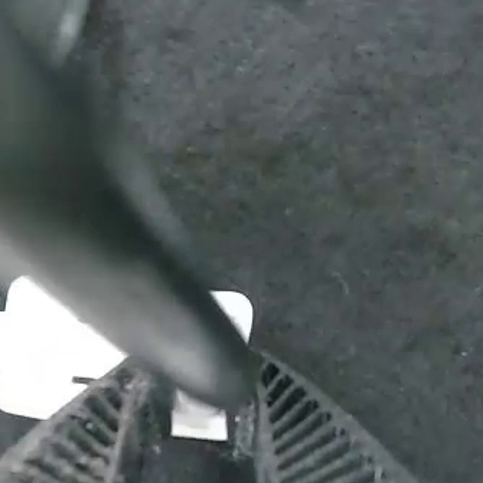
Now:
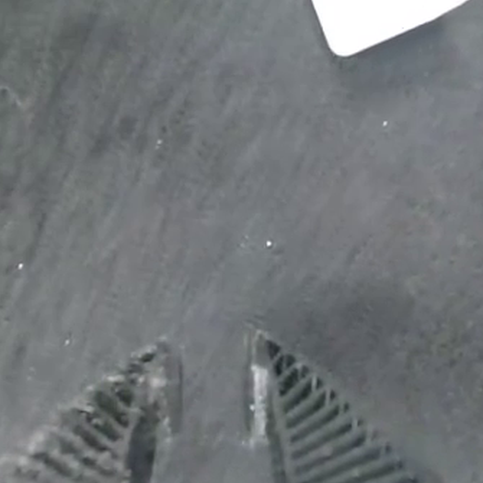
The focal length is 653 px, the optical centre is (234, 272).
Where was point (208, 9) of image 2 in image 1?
out of view
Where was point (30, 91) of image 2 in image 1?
[360, 281]
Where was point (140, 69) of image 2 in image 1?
[463, 282]
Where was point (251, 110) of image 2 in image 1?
out of view
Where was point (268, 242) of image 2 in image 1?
out of view
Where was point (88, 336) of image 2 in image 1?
out of view
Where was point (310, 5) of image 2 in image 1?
out of view
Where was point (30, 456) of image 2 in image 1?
on the gripper
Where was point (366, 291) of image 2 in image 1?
out of view
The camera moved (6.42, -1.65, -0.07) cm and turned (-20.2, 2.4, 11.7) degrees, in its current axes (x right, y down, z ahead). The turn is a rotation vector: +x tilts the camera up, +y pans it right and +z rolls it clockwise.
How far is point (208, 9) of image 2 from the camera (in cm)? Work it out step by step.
Match in image 1: out of view, so can't triangulate
Depth by eye ~ 15.0 cm
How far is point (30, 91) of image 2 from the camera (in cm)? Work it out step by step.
Match in image 1: (360, 281)
Lens distortion: small
Corrected for the turn = (360, 281) rotated by (20.2, -2.4, -11.7) degrees = (314, 19)
Disparity in x = 314 - 30 = 284 px
Pixels from centre = 314 - 234 = 80 px
Depth = (focal length * move right - pixels from centre * move ahead) / disparity = (653 * 6.42 - 80 * (-0.07)) / 284 = (4192.26 - (-5.6)) / 284 = 4197.86 / 284 = 14.8 cm
